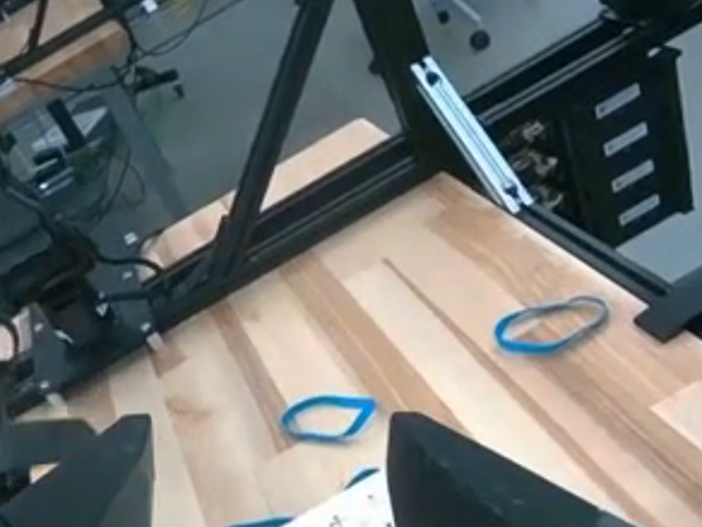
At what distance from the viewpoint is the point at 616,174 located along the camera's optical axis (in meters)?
0.83

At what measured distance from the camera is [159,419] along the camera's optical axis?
619mm

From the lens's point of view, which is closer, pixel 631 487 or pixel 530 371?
pixel 631 487

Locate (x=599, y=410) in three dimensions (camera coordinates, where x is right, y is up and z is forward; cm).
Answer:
(14.3, -8.7, 48.8)

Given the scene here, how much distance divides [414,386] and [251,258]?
243 millimetres

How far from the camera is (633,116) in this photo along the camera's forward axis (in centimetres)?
81.3

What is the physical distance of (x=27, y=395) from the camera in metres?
0.69

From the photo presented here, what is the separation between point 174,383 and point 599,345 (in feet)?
1.10

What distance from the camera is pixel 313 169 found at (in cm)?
85.7

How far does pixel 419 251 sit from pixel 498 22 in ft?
8.71

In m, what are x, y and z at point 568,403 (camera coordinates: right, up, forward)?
(0.129, -0.086, 0.501)

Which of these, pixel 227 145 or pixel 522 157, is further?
pixel 227 145

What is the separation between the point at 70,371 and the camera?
0.69 meters

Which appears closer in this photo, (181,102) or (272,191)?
(272,191)

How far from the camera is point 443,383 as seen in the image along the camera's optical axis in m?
0.55

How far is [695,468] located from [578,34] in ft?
1.66

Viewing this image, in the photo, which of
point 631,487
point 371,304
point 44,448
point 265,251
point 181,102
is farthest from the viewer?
point 181,102

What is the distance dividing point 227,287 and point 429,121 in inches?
9.27

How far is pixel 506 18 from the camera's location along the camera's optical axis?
3142 millimetres

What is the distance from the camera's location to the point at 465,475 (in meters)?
0.09

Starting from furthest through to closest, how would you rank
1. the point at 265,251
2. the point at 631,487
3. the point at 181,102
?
the point at 181,102, the point at 265,251, the point at 631,487

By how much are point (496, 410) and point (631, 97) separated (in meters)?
0.42

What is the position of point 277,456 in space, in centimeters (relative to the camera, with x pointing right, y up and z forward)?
(-5.3, -13.6, 54.4)
